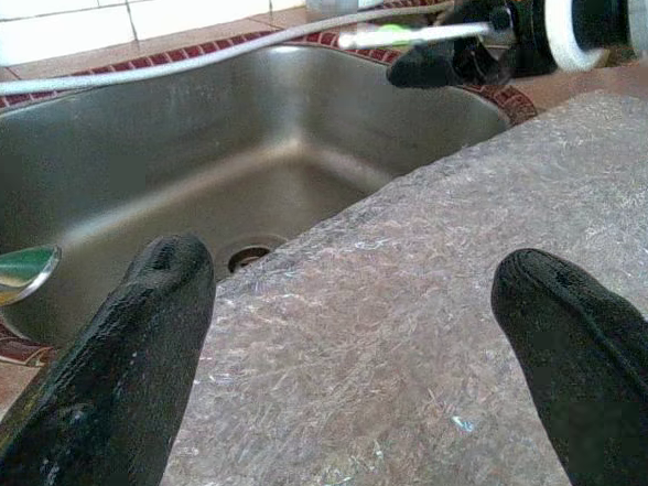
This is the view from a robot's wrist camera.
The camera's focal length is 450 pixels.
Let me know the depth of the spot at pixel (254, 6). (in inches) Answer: Approximately 22.4 inches.
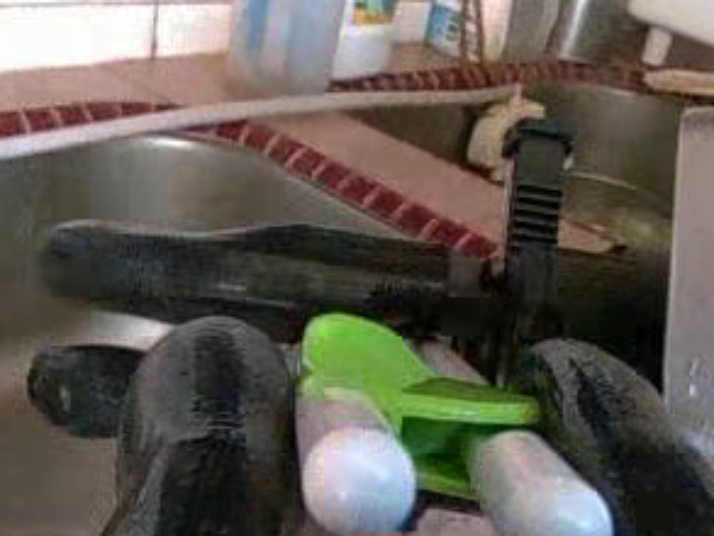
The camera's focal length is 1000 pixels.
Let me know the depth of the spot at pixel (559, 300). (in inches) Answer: Approximately 6.4 inches.
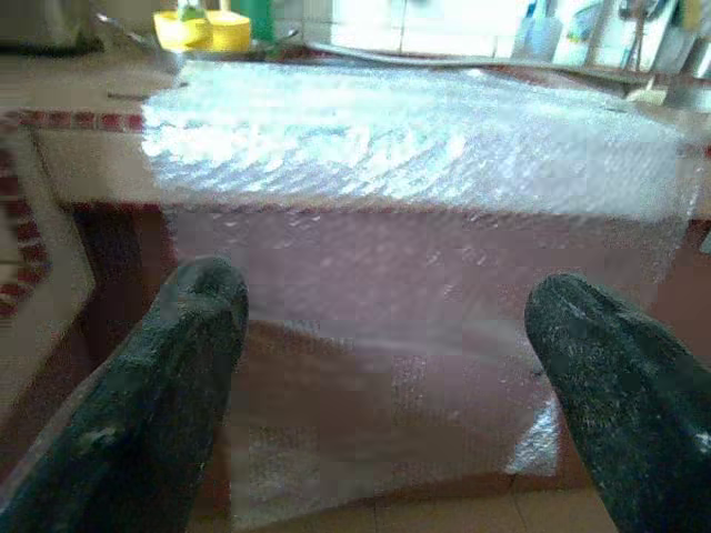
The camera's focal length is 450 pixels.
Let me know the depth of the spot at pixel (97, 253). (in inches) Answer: Approximately 17.2 inches.
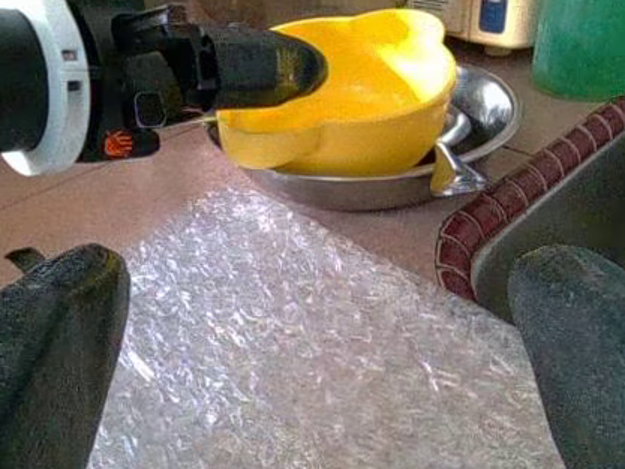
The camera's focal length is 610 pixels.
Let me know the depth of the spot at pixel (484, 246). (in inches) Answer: Approximately 11.4 inches.
